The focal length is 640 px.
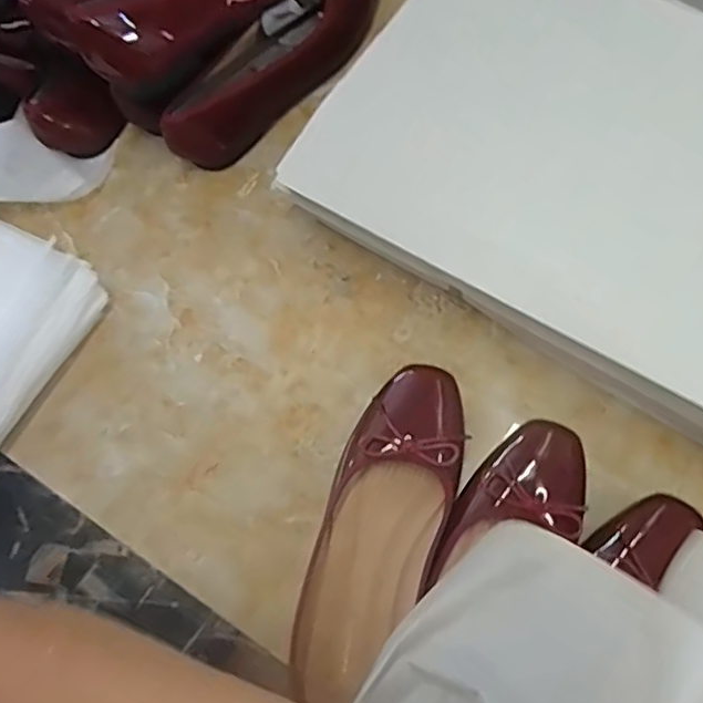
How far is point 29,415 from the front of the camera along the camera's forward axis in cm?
51.3

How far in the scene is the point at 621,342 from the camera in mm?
481

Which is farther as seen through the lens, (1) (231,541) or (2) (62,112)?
(2) (62,112)

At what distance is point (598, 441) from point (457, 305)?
149 mm

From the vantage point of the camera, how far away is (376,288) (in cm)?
50.6

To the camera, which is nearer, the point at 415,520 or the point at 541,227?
the point at 415,520

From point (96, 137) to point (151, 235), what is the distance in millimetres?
97

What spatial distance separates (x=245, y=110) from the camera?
21.41 inches

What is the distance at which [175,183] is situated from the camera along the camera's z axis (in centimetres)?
57.0

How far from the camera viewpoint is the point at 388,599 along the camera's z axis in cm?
41.7

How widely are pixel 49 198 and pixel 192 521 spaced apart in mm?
295

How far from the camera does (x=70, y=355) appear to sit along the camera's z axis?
1.717ft

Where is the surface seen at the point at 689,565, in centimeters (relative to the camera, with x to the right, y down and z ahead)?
(20.3, 12.9, 35.5)

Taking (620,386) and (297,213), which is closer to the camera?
(620,386)

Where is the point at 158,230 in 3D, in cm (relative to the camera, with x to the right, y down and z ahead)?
(-15.1, -9.7, 55.4)

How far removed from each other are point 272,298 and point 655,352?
0.991ft

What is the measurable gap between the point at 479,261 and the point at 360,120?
0.457ft

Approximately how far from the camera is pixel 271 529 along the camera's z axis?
462mm

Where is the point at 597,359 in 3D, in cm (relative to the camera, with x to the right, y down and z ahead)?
(19.1, 0.6, 47.1)

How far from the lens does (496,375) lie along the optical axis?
0.470 metres

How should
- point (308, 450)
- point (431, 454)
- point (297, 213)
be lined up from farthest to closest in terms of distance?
point (297, 213)
point (308, 450)
point (431, 454)

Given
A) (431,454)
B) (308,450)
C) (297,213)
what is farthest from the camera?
(297,213)

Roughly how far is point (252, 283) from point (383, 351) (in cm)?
11.9
